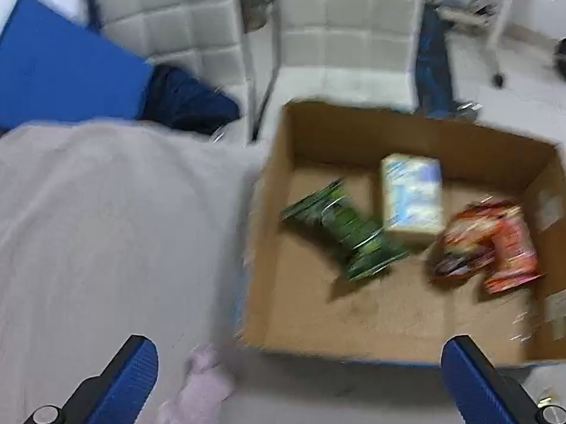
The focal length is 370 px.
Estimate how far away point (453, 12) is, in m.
1.663
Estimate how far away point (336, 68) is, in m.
1.006
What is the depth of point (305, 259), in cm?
40.8
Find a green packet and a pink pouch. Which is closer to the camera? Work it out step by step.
Green packet: pixel (342, 233), depth ≈ 38.1 cm
Pink pouch: pixel (193, 400), depth ≈ 32.0 cm
Comparison: 32.0 < 38.1
Answer: pink pouch
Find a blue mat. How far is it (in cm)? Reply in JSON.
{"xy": [50, 72], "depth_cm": 58.1}
